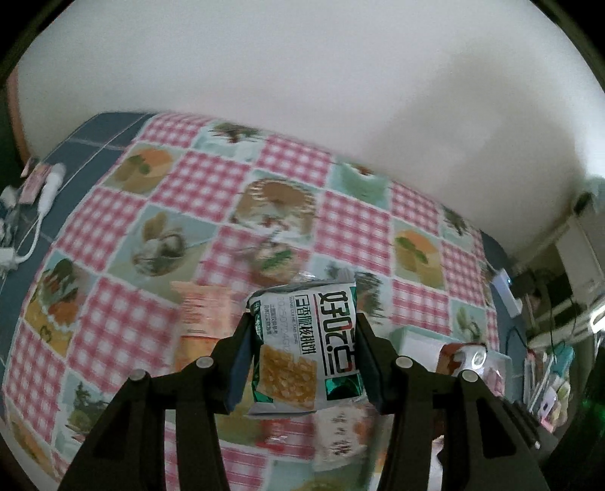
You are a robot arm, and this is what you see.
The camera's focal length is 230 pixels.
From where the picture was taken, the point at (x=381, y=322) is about 28 centimetres away.
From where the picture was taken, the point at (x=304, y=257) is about 30 centimetres away.
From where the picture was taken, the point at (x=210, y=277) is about 25 centimetres away.
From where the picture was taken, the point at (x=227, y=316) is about 21 centimetres away.
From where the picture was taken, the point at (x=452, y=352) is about 13 centimetres away.
